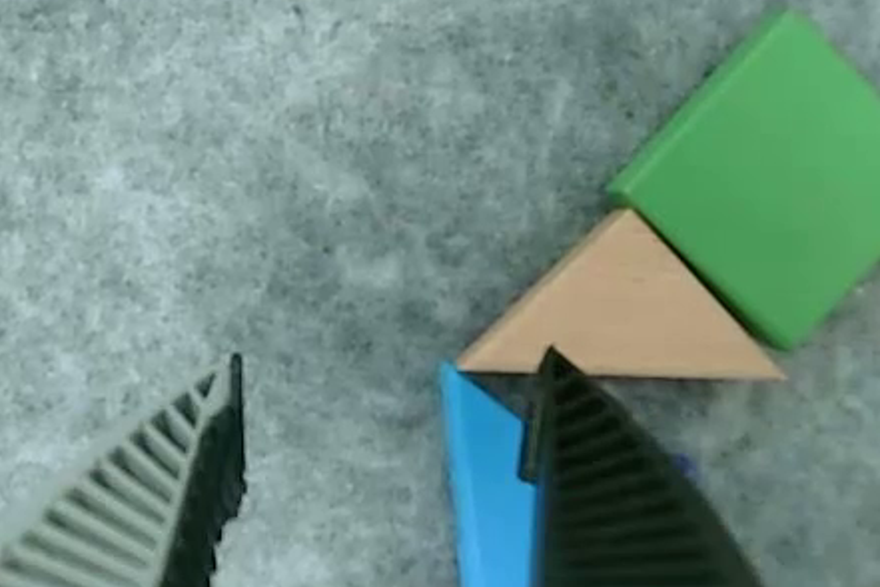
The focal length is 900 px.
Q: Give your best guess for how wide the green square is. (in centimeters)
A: ~3.6 centimetres
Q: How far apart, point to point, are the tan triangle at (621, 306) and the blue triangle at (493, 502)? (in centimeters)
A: ~3.5 centimetres
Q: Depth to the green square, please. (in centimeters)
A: ~12.8 centimetres
